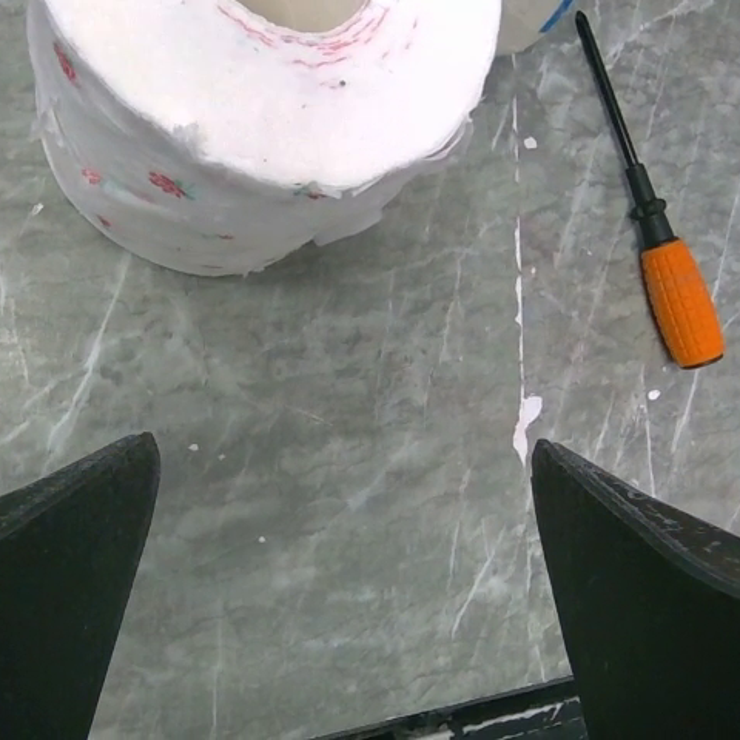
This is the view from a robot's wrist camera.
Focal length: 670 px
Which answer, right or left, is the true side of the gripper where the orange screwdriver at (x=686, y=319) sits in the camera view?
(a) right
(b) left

(a) right

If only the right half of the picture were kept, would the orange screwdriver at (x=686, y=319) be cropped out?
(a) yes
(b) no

(b) no

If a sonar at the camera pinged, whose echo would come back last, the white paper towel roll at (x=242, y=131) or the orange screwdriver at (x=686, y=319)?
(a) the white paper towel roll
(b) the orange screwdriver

(b) the orange screwdriver

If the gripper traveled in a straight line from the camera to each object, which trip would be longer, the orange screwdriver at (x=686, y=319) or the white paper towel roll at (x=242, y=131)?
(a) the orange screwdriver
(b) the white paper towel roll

(a) the orange screwdriver

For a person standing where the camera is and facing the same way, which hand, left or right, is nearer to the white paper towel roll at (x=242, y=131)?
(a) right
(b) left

(b) left

